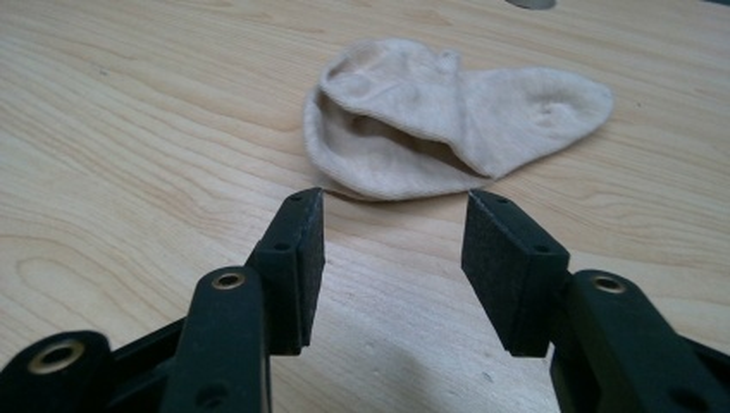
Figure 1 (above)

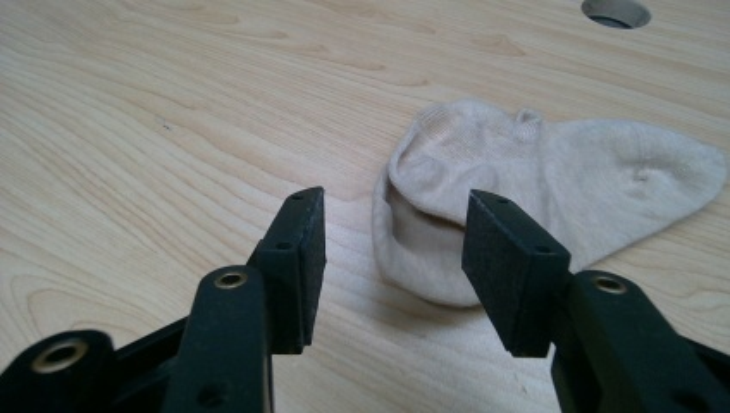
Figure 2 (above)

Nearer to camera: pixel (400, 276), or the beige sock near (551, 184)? pixel (400, 276)
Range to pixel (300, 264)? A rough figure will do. 8 cm
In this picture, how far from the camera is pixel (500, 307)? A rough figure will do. 8 cm
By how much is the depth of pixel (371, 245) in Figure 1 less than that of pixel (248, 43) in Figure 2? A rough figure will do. 12 cm
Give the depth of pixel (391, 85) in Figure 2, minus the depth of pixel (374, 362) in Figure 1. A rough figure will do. 12 cm
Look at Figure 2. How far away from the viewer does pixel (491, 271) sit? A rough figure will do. 9 cm
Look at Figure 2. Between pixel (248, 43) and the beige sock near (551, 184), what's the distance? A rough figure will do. 23 cm
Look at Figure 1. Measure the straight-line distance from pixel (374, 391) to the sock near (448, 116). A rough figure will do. 12 cm
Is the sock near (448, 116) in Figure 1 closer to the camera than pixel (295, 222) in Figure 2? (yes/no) no
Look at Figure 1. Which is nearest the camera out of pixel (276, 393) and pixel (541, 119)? pixel (276, 393)
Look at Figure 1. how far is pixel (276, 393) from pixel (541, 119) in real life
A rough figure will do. 19 cm
